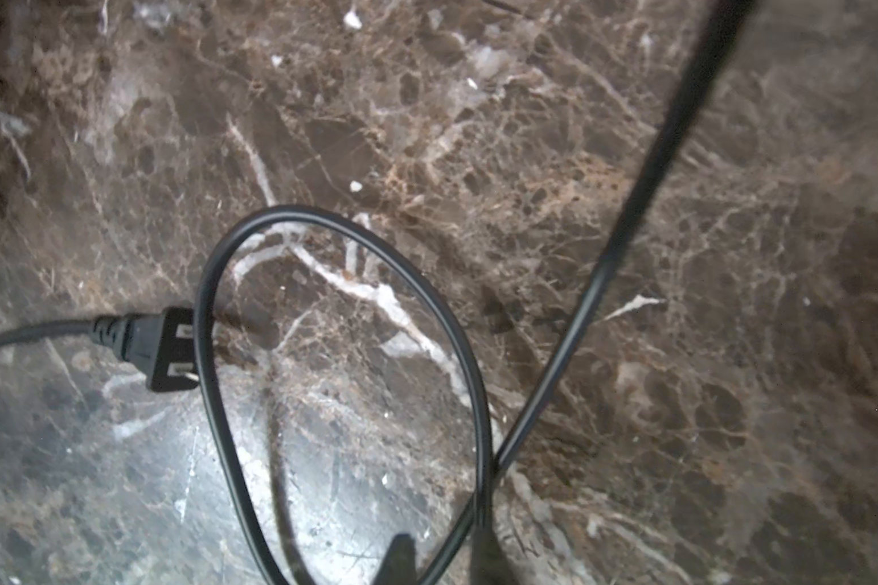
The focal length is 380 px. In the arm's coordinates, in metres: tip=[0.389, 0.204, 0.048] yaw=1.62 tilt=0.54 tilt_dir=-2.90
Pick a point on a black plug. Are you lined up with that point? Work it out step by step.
Black plug: at (159, 350)
Spot straight below the gripper: (456, 502)
Offset right in the image ≈ -0.097 m
Offset up in the image ≈ 0.048 m
Image right, in the arm's axes = (cos(yaw), sin(yaw)) = (cos(1.62), sin(1.62)) = (-0.049, 0.999)
Image up, in the arm's axes = (-sin(yaw), cos(yaw)) = (-0.999, -0.049)
Move = offset right × image right + offset up × image up = -0.097 × (-0.049, 0.999) + 0.048 × (-0.999, -0.049) = (-0.043, -0.099) m
Goal = tip + move = (0.389, 0.204) + (-0.043, -0.099) = (0.346, 0.105) m
Distance to move = √((-0.043)² + (-0.099)²) = 0.108 m
Lined up (within 0.02 m)? 0.108 ≥ 0.02, so no
